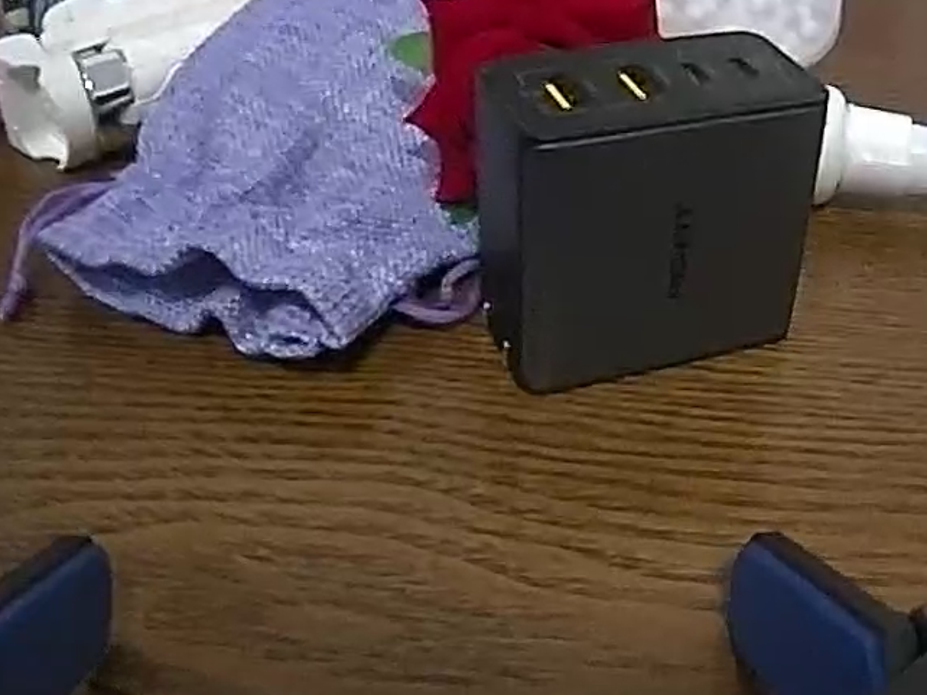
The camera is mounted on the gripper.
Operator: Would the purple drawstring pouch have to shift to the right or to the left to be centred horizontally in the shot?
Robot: right
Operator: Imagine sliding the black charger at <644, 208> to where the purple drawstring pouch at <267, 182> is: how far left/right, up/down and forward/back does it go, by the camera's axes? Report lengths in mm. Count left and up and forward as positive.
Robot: [+70, +9, +46]
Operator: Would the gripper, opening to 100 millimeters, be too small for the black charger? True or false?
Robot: False
